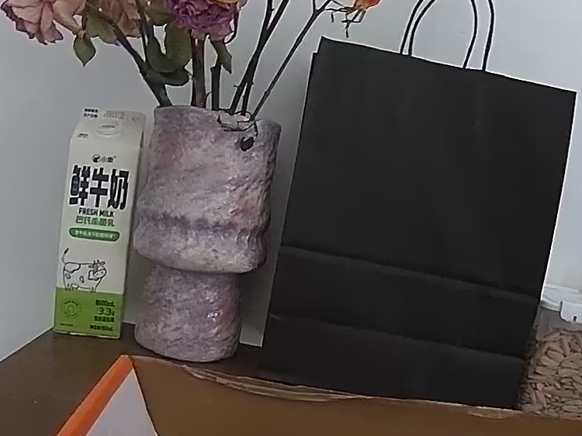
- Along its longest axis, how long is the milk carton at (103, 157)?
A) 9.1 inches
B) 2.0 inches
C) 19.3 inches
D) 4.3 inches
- A)
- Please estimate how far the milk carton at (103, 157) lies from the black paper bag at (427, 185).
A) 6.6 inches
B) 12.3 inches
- B)
